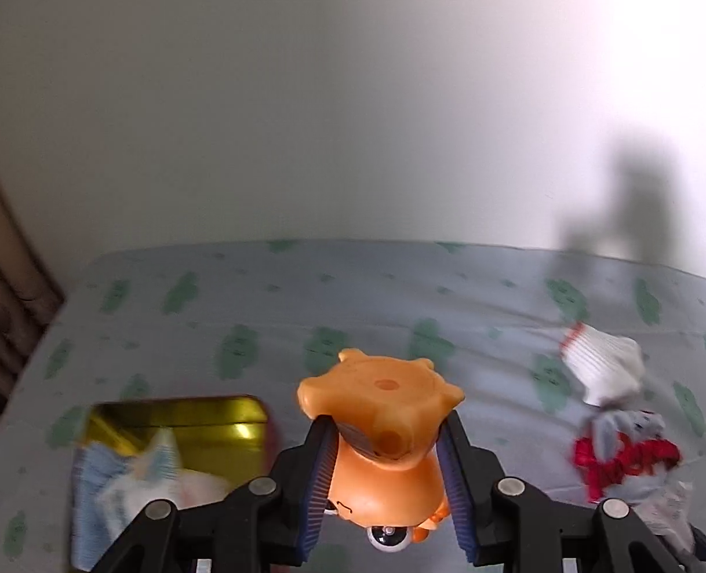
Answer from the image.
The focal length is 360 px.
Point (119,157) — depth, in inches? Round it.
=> Depth: 15 in.
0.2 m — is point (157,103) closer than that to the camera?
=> nope
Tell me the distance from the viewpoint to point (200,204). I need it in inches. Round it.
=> It's 17 in away.
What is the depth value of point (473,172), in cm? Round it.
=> Estimated at 36 cm.
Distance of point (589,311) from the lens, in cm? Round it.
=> 34 cm, roughly.
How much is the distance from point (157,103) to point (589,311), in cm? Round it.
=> Looks like 56 cm.
